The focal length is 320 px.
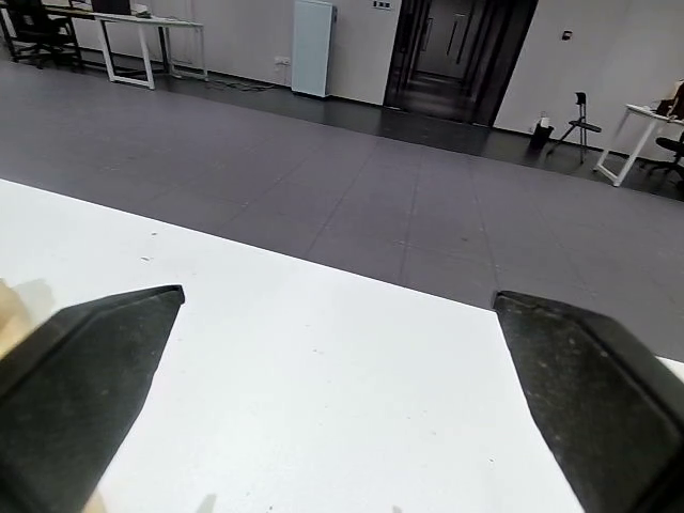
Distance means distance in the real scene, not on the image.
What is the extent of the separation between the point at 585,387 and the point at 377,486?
0.148 m

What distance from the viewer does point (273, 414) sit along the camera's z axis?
0.200m

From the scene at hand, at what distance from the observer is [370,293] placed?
11.96 inches

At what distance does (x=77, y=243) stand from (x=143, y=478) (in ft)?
0.806

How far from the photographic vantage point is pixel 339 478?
0.579ft

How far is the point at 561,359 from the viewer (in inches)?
2.72

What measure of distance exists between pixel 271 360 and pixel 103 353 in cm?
16.9

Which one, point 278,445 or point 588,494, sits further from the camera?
point 278,445

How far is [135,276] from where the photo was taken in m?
0.280

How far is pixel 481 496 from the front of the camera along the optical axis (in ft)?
0.588

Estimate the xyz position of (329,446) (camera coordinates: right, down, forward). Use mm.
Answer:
(-6, 100, 189)

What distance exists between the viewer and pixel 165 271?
0.290m

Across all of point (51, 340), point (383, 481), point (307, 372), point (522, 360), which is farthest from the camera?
point (307, 372)

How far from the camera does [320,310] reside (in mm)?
278

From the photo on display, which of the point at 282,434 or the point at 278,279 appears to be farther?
the point at 278,279

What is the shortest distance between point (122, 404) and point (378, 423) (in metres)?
0.162

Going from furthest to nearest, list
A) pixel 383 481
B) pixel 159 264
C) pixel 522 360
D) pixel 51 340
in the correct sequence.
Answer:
pixel 159 264, pixel 383 481, pixel 522 360, pixel 51 340

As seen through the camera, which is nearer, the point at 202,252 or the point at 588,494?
the point at 588,494

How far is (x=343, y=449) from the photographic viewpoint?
0.620ft

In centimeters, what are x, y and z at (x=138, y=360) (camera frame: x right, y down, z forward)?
(-5.0, 2.1, 8.0)

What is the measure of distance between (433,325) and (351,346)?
0.261ft

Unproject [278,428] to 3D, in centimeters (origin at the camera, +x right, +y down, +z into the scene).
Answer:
(-3.7, 9.1, 19.3)

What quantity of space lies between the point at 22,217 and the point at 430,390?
1.385 ft
